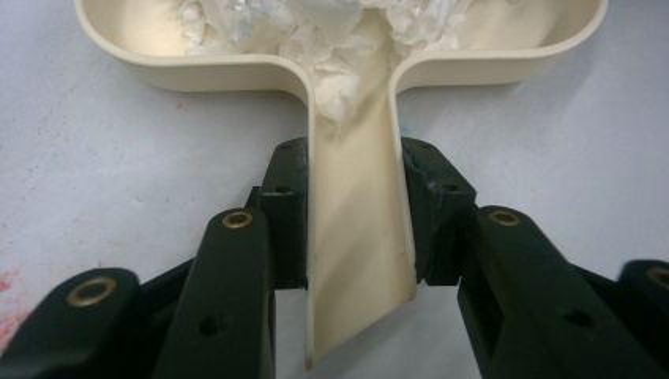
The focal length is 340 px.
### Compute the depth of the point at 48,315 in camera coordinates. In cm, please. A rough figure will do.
It's about 5 centimeters away.

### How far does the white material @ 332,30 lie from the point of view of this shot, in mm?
Roughly 105 millimeters.

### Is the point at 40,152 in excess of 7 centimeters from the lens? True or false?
True.

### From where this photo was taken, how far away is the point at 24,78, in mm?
Somewhere near 131 millimeters.

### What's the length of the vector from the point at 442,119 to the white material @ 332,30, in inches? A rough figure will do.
Looks like 2 inches.

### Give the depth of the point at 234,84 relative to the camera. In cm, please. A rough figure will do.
The depth is 11 centimeters.

